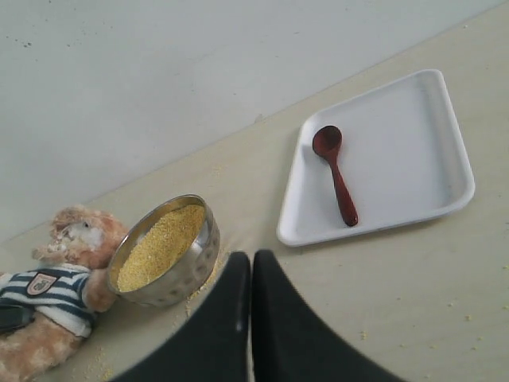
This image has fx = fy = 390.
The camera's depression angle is 30°.
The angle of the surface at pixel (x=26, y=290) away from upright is 64°.
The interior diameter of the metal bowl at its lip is 0.132 metres.
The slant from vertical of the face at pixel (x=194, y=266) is 18°.
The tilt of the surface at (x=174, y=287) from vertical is 19°.
